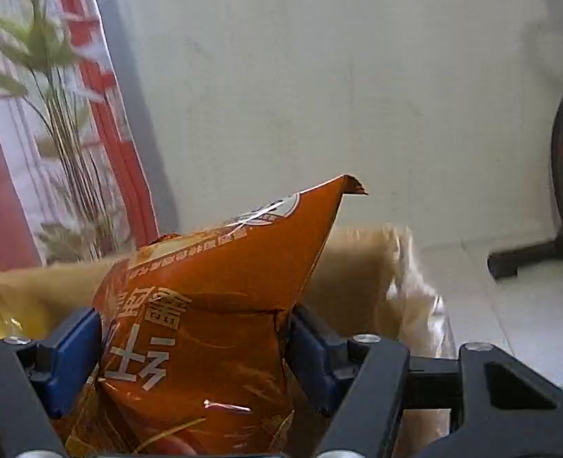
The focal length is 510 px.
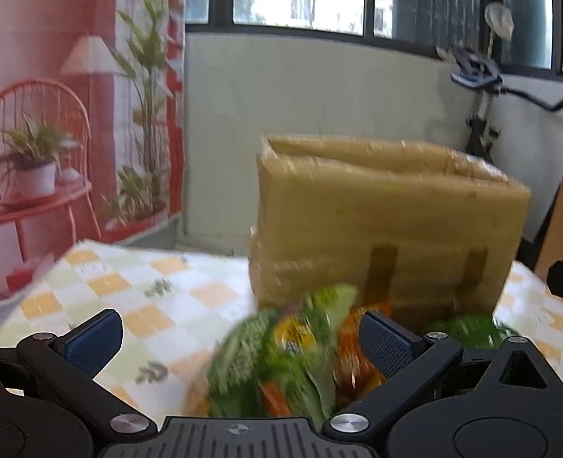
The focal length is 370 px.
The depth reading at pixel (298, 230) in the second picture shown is 0.3 meters.
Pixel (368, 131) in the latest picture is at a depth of 1.7 meters.
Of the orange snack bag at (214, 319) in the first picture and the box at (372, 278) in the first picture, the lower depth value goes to the orange snack bag.
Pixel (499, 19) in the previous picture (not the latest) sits 1.3 meters from the camera.
